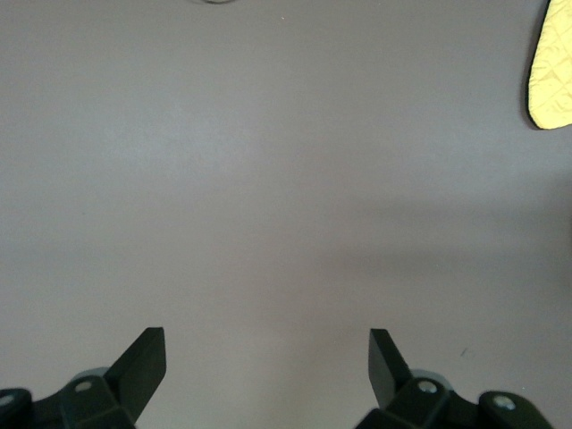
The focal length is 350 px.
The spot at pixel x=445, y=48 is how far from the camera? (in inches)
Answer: approximately 22.8 inches
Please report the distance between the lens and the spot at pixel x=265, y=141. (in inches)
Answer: approximately 23.7 inches
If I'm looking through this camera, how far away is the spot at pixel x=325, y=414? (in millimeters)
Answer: approximately 672 millimeters
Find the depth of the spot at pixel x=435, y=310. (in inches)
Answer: approximately 25.2 inches
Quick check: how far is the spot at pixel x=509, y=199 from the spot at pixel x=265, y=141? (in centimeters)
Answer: approximately 44.4 centimeters
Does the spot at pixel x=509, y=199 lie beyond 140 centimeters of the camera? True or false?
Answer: false
